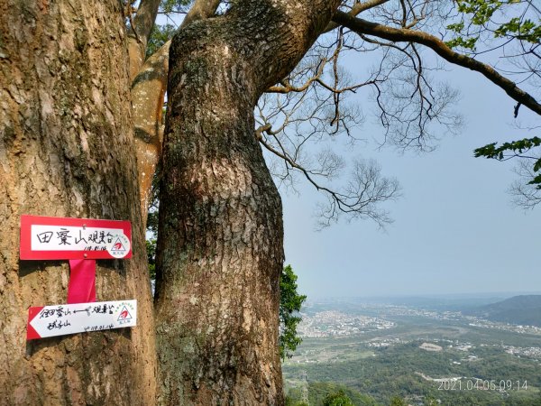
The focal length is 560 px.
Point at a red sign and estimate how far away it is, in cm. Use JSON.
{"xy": [74, 238], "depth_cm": 127.9}
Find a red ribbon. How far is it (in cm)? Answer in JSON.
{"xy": [81, 281], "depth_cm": 128.6}
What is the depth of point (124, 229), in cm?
139.3
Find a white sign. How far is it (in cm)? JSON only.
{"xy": [80, 318], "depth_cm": 126.1}
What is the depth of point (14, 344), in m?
1.178
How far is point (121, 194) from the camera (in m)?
1.412
